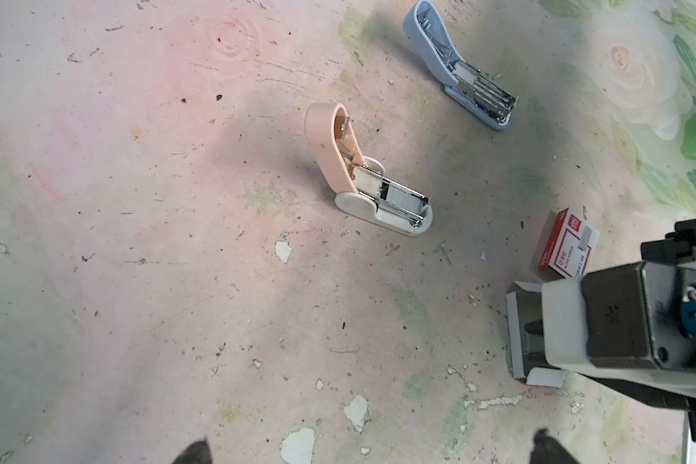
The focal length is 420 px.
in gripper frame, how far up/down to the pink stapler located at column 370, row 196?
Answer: Down: 2.2 cm.
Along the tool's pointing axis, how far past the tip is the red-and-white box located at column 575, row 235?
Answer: About 20.4 cm.
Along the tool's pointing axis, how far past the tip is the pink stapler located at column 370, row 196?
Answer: About 17.7 cm.
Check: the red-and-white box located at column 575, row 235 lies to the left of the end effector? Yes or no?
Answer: no
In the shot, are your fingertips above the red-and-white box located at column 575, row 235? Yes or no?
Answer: No.
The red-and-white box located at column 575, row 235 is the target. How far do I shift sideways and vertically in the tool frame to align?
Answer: Right: 15.4 cm; down: 6.4 cm.
